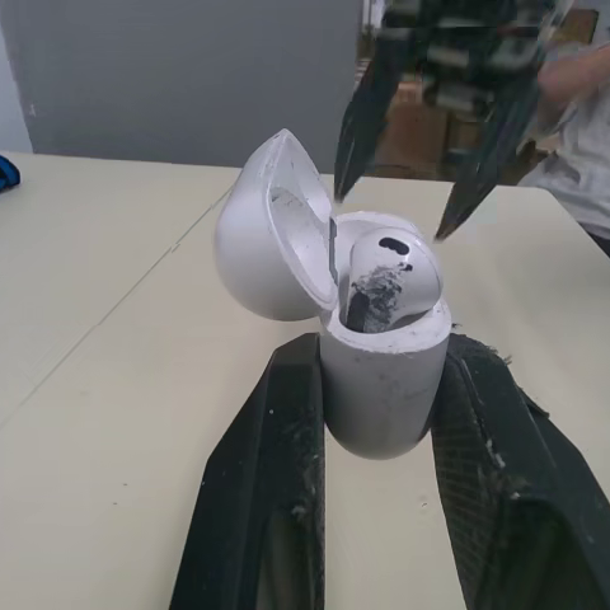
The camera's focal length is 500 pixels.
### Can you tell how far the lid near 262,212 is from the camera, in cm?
7 centimeters

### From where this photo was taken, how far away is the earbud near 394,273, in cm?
7 centimeters

